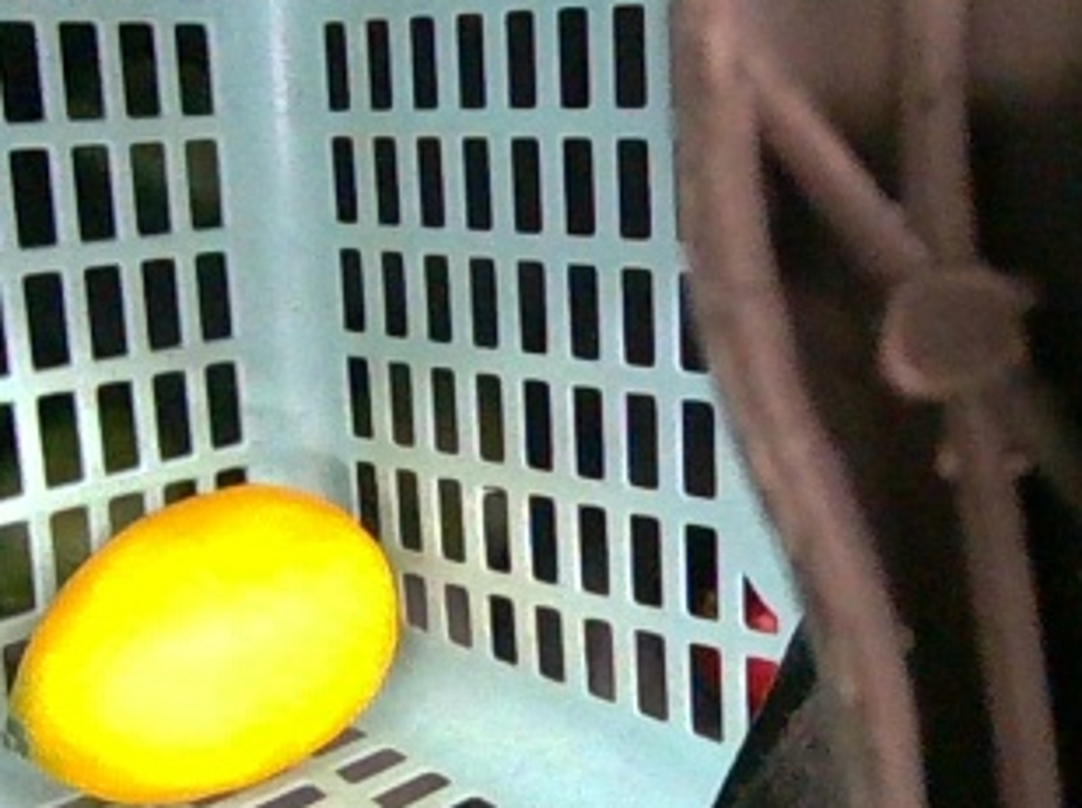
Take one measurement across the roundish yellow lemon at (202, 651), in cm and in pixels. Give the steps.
Physical size ≈ 6.3 cm
Opposite edges: (137, 521), (266, 778)
Size in pixels = √((266 - 137)² + (778 - 521)²) = 288 px
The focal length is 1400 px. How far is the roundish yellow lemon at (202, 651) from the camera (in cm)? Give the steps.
Depth = focal length · physical size / size in pixels = 1400 · 6.3 / 288 = 30.6 cm
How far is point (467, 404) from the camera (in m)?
0.321
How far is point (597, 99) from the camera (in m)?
0.276
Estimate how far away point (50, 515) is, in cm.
30.6
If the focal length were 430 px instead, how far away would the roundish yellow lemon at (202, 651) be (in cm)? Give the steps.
Depth = focal length · physical size / size in pixels = 430 · 6.3 / 288 = 9.4 cm
